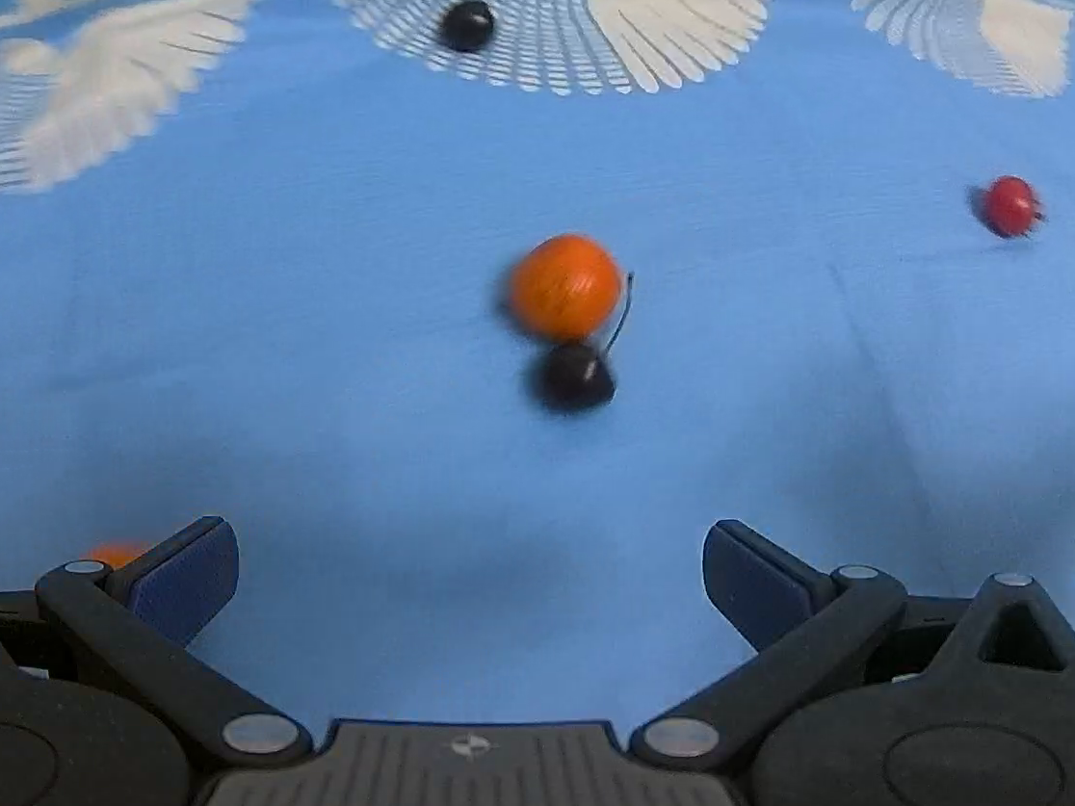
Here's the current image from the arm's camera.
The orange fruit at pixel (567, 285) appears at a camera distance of 23.7 centimeters.
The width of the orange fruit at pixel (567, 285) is 3.8 centimeters.
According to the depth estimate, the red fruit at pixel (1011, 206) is 28.1 centimeters from the camera.
